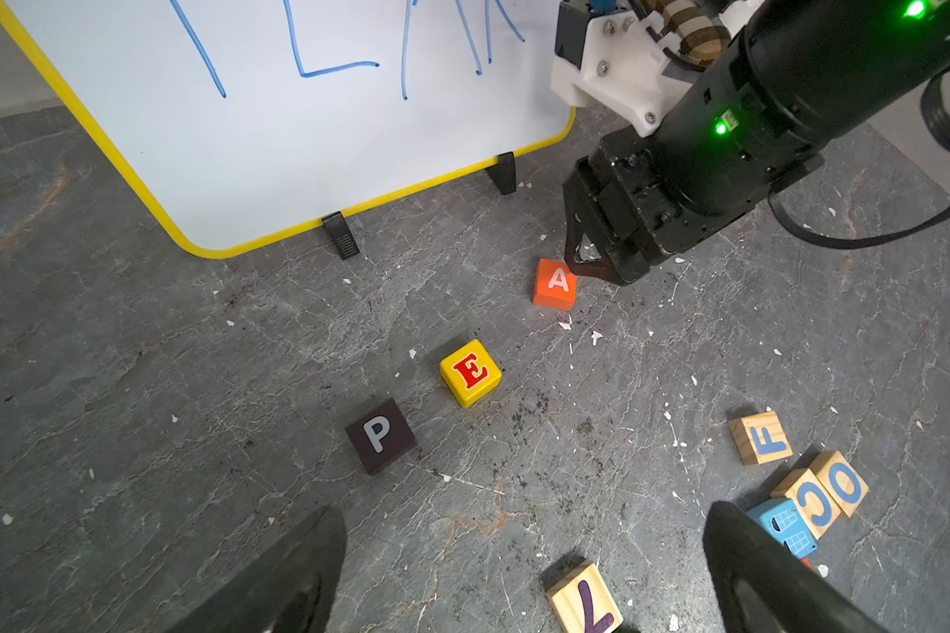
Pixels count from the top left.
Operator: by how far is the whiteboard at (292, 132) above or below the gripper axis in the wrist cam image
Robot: In the wrist view, the vertical jog that puts the tool tip in line with the whiteboard at (292, 132) is 8.0 centimetres up.
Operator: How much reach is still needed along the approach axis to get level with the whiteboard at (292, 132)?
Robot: The remaining forward travel before the fingers are even with the whiteboard at (292, 132) is 18.2 centimetres.
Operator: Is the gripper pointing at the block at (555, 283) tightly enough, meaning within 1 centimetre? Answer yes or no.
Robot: No.
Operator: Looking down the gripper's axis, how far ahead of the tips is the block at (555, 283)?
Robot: The along-axis distance from the fingertips to the block at (555, 283) works out to 19.7 centimetres.
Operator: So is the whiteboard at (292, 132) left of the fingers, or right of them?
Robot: To bring the tool in line with the whiteboard at (292, 132), nudge it left.
